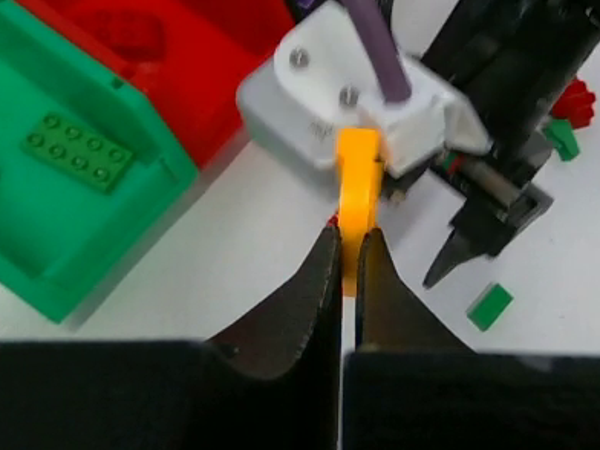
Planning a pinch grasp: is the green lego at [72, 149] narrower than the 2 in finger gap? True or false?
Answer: true
